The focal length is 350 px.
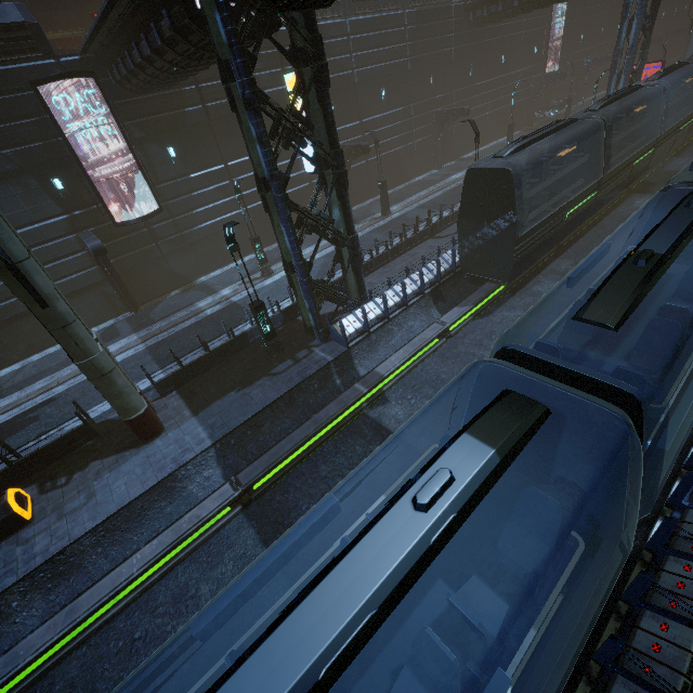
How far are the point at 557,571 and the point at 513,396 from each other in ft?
12.3

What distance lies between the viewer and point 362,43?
990 inches

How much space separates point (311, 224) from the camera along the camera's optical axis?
12.4 m

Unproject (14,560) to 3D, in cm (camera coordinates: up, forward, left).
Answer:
(-584, 946, 906)

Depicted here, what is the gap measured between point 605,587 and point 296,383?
9.89 m

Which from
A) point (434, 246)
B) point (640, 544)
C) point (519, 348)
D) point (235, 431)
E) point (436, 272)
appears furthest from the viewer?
point (434, 246)

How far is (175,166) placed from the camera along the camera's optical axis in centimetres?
2059

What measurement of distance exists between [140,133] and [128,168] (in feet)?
6.37

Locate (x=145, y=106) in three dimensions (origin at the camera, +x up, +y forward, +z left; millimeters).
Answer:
(12849, 18562, 10760)

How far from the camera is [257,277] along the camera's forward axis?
71.6 feet

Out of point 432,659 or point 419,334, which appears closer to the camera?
point 432,659

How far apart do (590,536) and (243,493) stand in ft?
28.0

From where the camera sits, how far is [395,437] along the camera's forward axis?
1148 cm

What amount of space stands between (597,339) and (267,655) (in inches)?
312

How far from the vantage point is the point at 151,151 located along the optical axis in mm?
19562

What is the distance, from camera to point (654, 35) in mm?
57031

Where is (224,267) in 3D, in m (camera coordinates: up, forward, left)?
(5.50, 24.30, 8.54)

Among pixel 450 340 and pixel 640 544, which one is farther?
pixel 450 340

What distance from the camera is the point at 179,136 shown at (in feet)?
66.2

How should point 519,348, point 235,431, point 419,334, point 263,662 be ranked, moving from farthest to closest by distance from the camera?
1. point 419,334
2. point 235,431
3. point 519,348
4. point 263,662

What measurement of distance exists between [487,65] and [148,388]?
4244 cm

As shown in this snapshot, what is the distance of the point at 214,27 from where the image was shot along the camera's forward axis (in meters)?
9.16

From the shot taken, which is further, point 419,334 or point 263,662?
point 419,334
